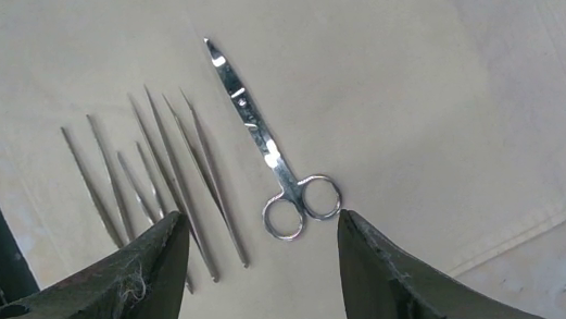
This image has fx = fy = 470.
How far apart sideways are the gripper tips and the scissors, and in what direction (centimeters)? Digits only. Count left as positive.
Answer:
-1.5
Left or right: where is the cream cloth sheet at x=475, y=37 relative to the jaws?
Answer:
right
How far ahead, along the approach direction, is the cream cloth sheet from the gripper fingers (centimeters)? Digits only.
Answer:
15.8
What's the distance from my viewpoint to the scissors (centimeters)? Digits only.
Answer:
29.5
